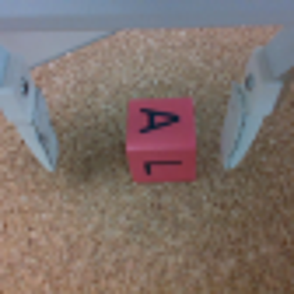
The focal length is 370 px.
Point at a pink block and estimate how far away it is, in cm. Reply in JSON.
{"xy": [152, 141], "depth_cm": 18.3}
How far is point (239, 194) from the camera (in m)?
0.204
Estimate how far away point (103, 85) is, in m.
0.262
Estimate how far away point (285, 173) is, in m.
0.210
